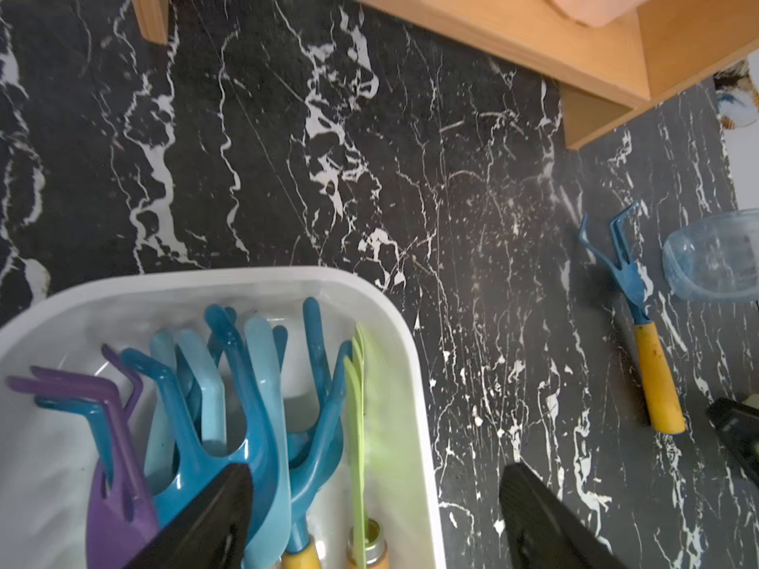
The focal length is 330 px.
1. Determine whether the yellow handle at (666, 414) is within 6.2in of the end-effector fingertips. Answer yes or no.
No
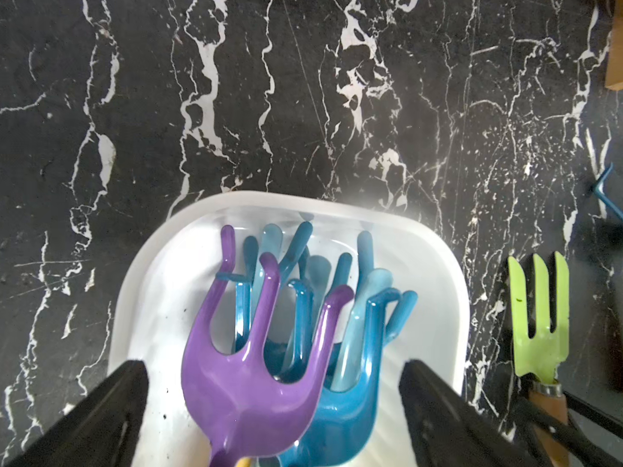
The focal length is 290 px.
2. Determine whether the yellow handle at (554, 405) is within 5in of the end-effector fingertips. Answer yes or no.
No
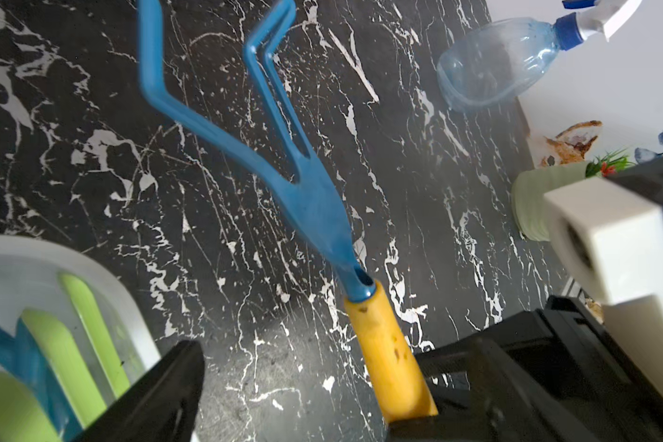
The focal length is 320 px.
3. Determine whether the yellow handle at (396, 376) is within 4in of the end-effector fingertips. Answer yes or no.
Yes
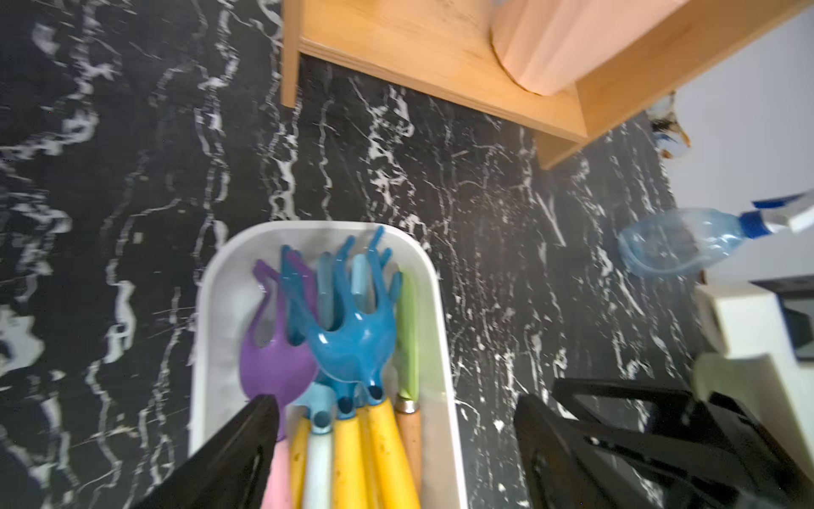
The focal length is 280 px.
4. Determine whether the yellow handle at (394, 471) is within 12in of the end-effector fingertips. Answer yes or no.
Yes
